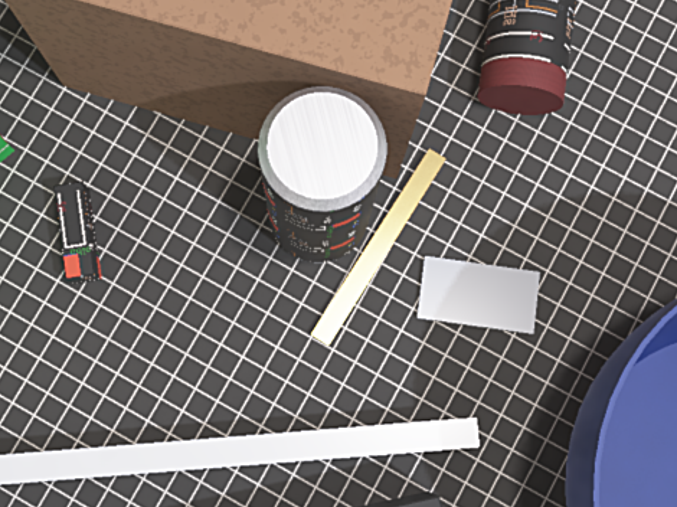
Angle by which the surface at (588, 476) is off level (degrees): 90
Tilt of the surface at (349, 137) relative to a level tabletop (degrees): 0
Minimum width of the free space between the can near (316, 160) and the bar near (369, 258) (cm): 0.5
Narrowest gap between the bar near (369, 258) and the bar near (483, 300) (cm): 1.8
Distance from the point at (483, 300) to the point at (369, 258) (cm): 6.3
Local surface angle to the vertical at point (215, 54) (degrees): 0
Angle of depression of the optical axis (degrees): 80
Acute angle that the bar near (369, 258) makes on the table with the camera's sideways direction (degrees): 58
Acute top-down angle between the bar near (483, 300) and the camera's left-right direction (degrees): 8
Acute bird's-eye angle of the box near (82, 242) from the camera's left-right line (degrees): 80
